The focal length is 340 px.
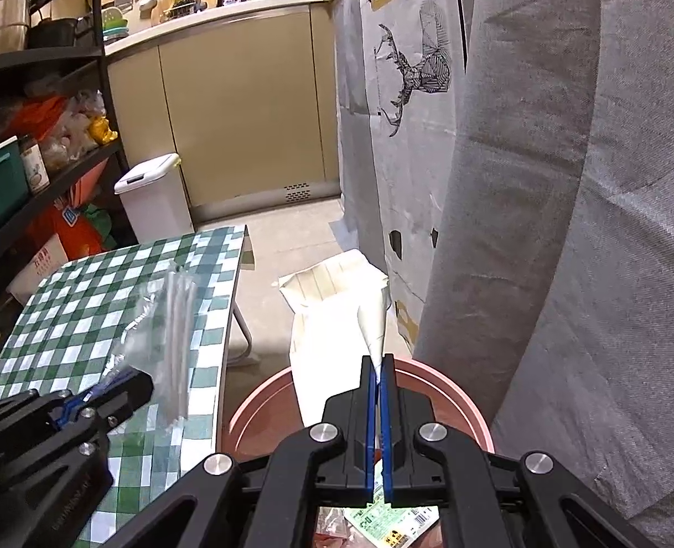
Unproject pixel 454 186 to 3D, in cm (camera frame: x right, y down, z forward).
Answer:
(9.7, -7.5, 26.7)

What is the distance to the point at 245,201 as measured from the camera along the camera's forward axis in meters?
1.301

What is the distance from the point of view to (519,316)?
26.7cm

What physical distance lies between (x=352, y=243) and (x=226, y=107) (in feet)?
2.210

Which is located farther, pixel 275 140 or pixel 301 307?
pixel 275 140

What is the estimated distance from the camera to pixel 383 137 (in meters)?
0.540

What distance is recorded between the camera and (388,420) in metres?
0.086

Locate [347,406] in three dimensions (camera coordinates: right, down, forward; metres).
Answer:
(0.002, 0.038, 0.094)

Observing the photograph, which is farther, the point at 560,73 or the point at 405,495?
the point at 560,73

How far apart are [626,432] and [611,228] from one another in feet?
0.433

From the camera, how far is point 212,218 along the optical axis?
1306mm

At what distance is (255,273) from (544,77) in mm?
935

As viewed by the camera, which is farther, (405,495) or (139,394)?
(139,394)

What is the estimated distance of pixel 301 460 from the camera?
69mm

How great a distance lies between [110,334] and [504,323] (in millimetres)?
467

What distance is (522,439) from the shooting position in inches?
10.76

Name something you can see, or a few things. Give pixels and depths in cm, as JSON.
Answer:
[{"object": "creased cream paper bag", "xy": [332, 320], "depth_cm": 15.4}]

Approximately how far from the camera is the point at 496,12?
171mm
